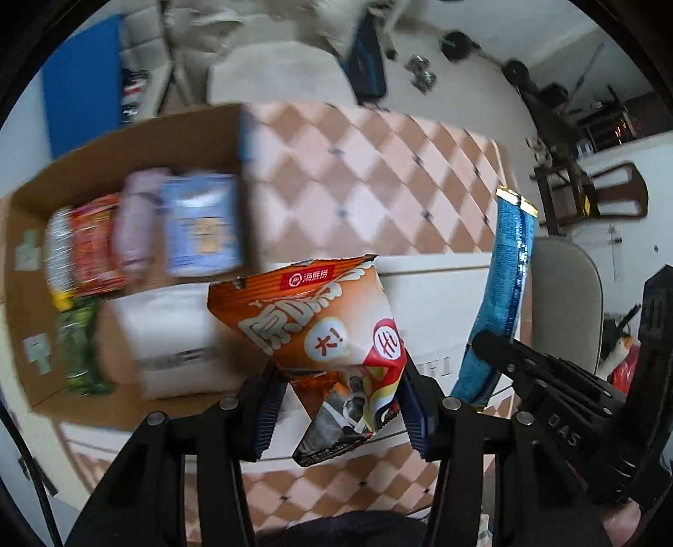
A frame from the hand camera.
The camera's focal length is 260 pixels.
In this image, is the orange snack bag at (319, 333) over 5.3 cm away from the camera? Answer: yes
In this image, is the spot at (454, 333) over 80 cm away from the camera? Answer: no
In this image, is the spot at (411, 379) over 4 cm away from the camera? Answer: yes
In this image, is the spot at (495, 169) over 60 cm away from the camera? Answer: no
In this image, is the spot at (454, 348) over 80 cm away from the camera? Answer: no
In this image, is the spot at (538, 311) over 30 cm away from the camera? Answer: yes
